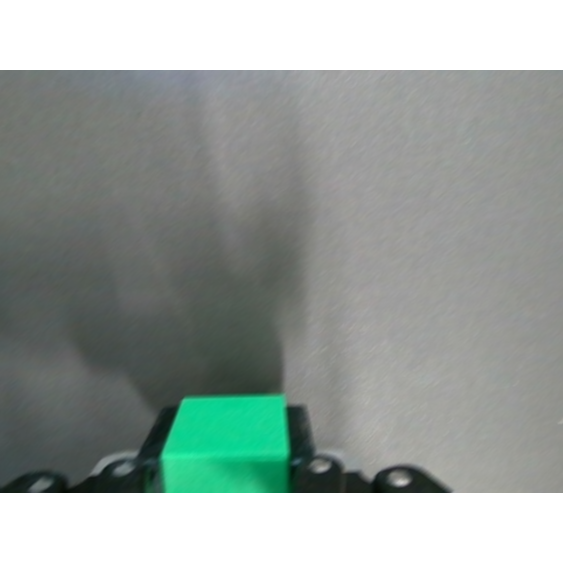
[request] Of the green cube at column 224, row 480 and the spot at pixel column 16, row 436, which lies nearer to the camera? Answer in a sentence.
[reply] Between the green cube at column 224, row 480 and the spot at pixel column 16, row 436, the lens is nearest to the green cube at column 224, row 480.
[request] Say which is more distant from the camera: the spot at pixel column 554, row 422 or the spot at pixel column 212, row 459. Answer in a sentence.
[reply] In terms of distance to the camera, between the spot at pixel column 554, row 422 and the spot at pixel column 212, row 459 the larger belongs to the spot at pixel column 554, row 422.
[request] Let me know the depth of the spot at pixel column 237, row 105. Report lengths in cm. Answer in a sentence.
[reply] The scene depth at the spot at pixel column 237, row 105 is 14 centimetres.
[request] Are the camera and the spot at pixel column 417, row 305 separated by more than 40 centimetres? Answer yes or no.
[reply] no
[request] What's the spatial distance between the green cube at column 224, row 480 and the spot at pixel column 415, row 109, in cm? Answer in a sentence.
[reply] The real-world distance between the green cube at column 224, row 480 and the spot at pixel column 415, row 109 is approximately 13 centimetres.
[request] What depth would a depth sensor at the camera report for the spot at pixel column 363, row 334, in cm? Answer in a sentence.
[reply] By my estimate, the spot at pixel column 363, row 334 is 17 centimetres from the camera.
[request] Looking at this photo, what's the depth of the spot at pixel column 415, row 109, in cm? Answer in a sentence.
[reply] The range from the camera to the spot at pixel column 415, row 109 is 15 centimetres.
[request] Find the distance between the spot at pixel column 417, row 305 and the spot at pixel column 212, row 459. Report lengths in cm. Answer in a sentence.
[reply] Between the spot at pixel column 417, row 305 and the spot at pixel column 212, row 459, the distance is 9 centimetres.
